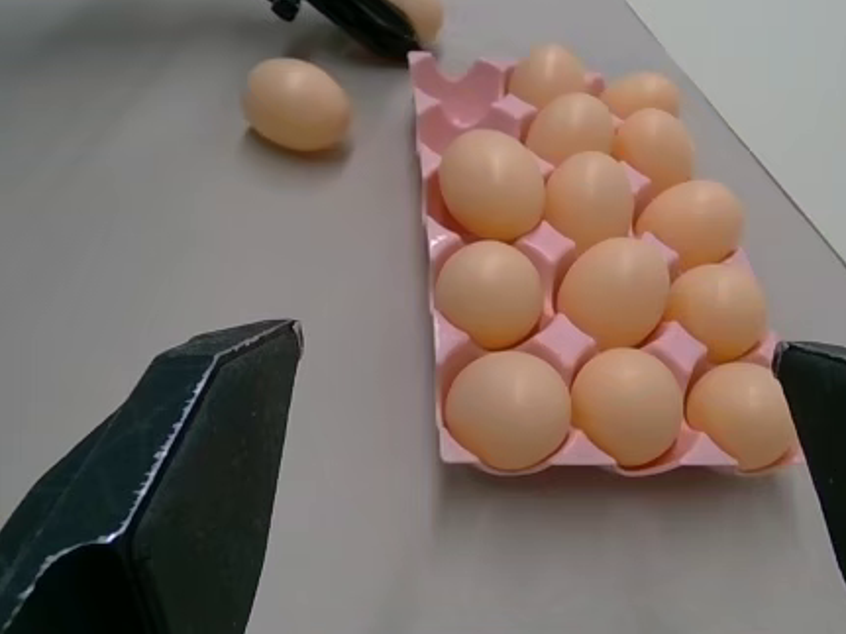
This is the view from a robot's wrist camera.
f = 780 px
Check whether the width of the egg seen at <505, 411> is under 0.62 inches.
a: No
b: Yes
a
